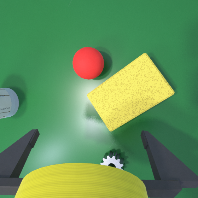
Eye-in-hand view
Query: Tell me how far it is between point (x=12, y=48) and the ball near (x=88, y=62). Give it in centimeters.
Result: 17.1 centimeters
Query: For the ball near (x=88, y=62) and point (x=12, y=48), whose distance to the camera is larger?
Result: Point (x=12, y=48)
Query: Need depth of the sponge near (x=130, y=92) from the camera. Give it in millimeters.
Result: 159 millimeters
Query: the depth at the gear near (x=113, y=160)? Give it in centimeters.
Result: 18.0 centimeters
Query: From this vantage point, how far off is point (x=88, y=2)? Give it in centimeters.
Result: 19.5 centimeters
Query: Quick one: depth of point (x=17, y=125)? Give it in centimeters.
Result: 24.3 centimeters
